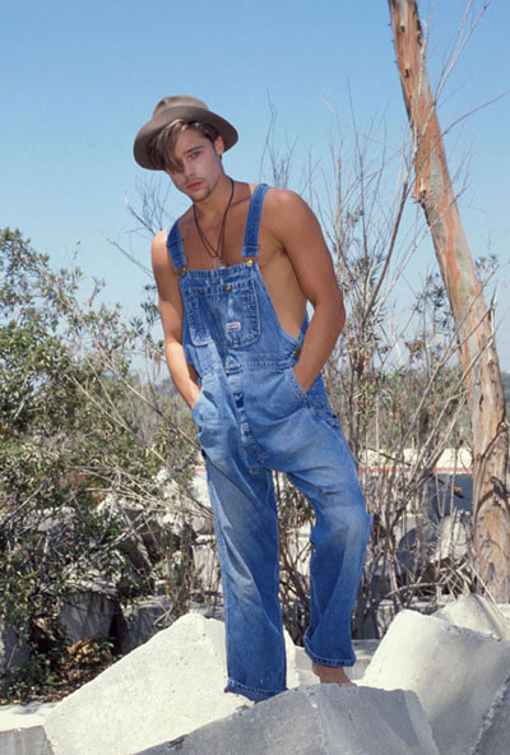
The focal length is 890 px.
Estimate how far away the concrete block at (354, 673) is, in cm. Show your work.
Edges: (294, 661), (375, 653)
Real size: about 36.4 cm
Apparent size = sqrt((375 - 294)^2 + (661 - 653)^2) = 81 px
Depth = focal length * real size / apparent size = 890 * 36.4 / 81 = 400.0 cm
